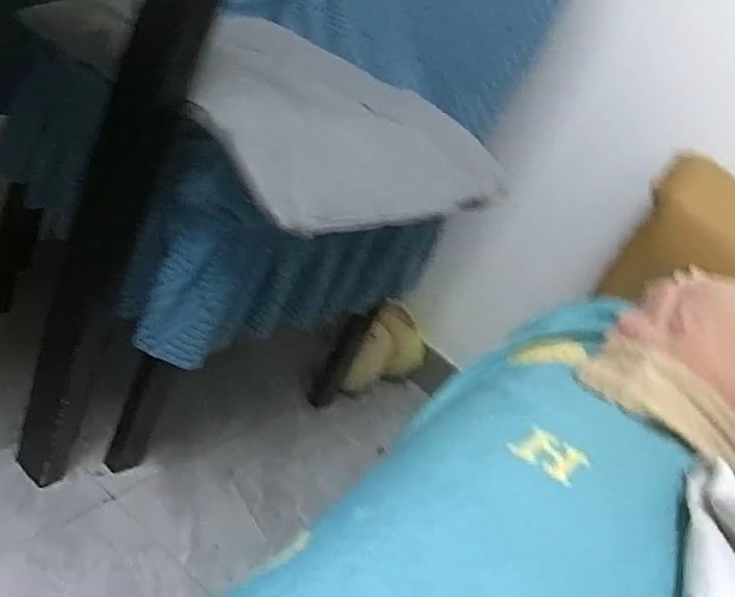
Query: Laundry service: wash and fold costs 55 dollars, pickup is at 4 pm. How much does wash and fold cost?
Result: 55 dollars
Query: Measure how far the dark table leg at (132,181) and pixel (143,151) are from each other. [cm] Answer in a sentence.
Result: The straight-line distance between the dark table leg at (132,181) and pixel (143,151) is 2.9 centimetres.
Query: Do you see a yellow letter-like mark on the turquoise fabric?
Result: Yes, there is one.
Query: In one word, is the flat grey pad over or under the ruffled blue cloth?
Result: Over
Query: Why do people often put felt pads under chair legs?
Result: Felt pads help keep the chair legs from scratching the floor.
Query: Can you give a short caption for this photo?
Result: A tilted, slightly blurry indoor view of blue and turquoise fabrics beside a white wall.
